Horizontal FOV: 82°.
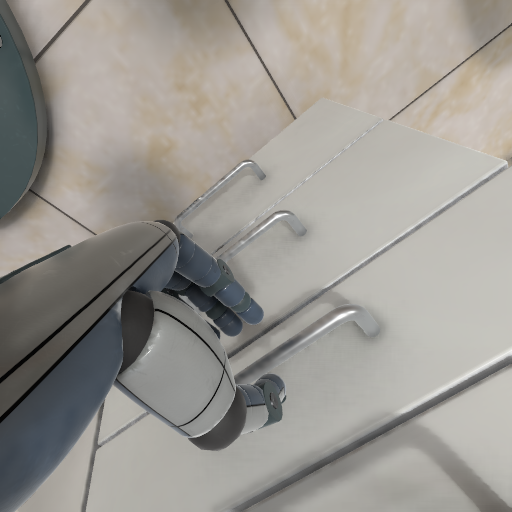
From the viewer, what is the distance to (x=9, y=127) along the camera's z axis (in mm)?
432

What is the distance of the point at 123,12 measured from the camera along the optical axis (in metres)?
0.42

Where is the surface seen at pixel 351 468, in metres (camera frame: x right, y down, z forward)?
(0.052, 0.115, 0.157)

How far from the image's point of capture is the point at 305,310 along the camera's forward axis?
0.24 meters

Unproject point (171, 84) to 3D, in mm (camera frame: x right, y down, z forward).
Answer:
(-141, -287, 488)

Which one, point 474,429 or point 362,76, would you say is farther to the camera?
point 362,76

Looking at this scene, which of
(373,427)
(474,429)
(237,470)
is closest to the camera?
(474,429)

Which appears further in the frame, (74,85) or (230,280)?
(74,85)

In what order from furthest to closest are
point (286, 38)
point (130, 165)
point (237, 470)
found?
1. point (130, 165)
2. point (286, 38)
3. point (237, 470)

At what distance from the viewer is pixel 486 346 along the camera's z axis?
0.15 metres

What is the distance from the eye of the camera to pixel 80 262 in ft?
0.25

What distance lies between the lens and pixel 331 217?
0.28 meters

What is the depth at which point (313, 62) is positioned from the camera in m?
0.52

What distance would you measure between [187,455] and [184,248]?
18.0 centimetres

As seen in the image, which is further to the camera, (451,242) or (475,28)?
(475,28)

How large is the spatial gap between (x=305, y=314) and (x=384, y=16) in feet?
1.86

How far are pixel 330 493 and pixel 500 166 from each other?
0.24 metres

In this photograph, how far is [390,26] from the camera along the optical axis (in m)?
0.52

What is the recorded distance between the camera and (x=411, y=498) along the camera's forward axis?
5.39 inches

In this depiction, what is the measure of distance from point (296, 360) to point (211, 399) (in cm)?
13.9

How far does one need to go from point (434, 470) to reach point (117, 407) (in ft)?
0.96

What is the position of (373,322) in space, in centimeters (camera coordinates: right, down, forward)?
(7.4, 4.2, 18.4)

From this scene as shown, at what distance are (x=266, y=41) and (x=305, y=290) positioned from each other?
454 mm
